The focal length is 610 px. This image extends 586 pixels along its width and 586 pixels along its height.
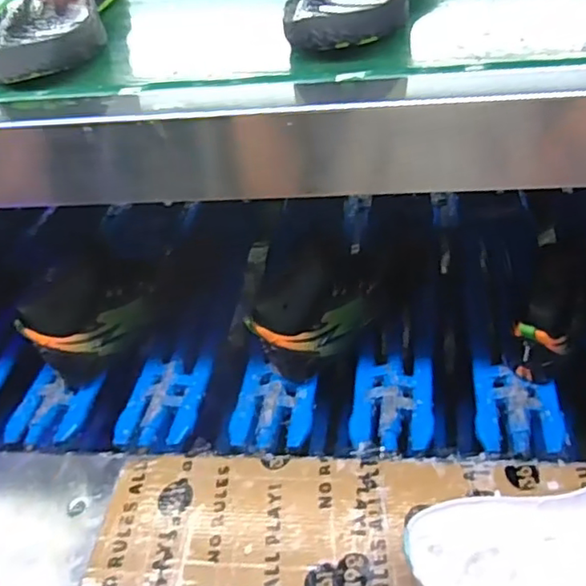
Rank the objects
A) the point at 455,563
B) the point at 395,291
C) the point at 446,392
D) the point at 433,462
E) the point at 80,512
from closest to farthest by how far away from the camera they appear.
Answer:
the point at 455,563 < the point at 433,462 < the point at 80,512 < the point at 395,291 < the point at 446,392

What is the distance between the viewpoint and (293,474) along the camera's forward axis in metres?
0.661

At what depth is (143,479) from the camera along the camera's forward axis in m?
0.695

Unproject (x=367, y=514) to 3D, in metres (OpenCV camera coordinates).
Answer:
(0.076, 0.207, 0.621)

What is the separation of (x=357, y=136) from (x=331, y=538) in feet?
2.068

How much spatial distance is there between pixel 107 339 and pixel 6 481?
0.179 m

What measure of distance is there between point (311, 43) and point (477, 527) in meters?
0.436

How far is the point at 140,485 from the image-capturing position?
69.1cm

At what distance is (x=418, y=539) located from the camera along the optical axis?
0.549m

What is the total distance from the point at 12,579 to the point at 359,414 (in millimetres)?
372

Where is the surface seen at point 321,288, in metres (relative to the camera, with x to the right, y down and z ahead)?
(0.037, -0.009, 0.736)

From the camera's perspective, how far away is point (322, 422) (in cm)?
96.6

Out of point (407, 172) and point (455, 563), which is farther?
point (407, 172)

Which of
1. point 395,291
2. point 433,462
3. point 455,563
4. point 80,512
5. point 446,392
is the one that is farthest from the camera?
point 446,392

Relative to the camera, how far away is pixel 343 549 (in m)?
0.607

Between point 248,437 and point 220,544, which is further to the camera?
point 248,437

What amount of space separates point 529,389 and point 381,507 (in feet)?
0.772

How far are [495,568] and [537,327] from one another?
23.7cm

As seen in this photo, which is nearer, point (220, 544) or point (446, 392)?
point (220, 544)

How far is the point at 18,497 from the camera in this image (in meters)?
0.721

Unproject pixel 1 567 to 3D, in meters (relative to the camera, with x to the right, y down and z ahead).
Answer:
(-0.273, 0.256, 0.673)

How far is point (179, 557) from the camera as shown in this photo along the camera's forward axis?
2.084 ft

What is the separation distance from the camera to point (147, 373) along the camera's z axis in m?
0.845
